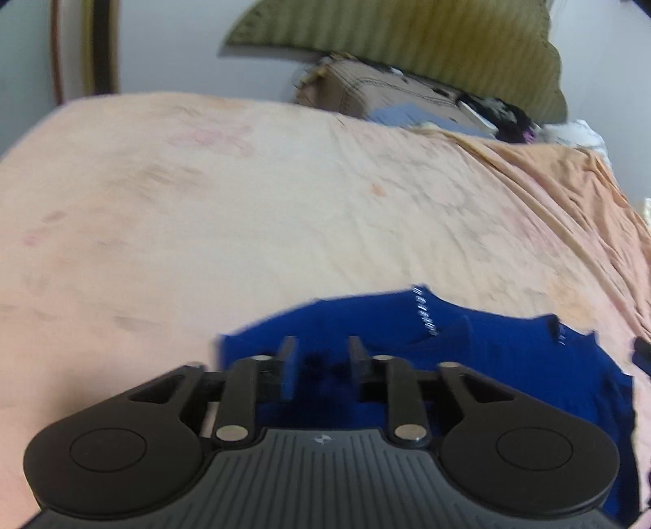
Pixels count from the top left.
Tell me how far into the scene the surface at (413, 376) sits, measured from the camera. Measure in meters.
Approx. 0.086 m.
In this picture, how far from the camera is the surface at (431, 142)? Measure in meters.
Approx. 0.494 m.
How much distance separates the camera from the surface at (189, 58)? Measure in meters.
Approx. 0.868 m.
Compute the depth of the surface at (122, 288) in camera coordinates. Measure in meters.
Approx. 0.185 m.
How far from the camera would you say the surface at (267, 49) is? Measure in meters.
Approx. 0.930 m.
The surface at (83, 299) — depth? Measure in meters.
Approx. 0.169 m.
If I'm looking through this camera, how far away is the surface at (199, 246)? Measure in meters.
Approx. 0.227 m.
